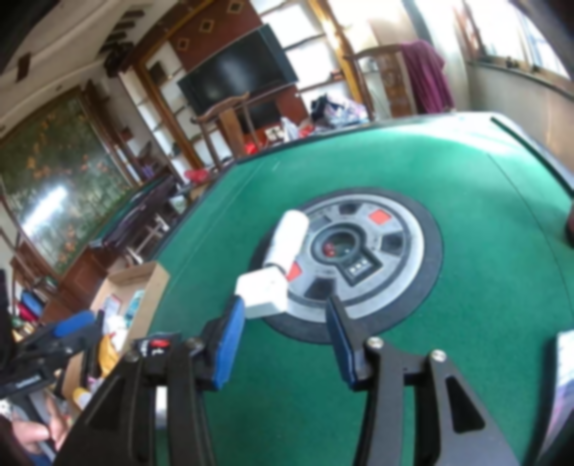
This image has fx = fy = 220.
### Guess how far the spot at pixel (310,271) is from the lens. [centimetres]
Around 23.8cm.

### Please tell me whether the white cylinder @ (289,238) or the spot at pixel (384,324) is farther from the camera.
The white cylinder @ (289,238).

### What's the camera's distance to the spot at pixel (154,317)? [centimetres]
Around 29.6cm.

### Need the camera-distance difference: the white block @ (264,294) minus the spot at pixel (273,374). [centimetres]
Around 4.1cm.

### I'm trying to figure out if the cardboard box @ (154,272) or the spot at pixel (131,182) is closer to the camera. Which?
The cardboard box @ (154,272).

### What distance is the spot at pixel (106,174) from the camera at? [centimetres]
Around 227.9cm.

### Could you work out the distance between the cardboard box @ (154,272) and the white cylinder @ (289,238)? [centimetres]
Around 23.5cm.

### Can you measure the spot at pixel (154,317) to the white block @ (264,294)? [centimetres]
Around 21.7cm.

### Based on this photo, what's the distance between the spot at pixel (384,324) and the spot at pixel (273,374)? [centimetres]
Around 10.4cm.

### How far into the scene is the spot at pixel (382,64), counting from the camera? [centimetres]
Around 78.1cm.

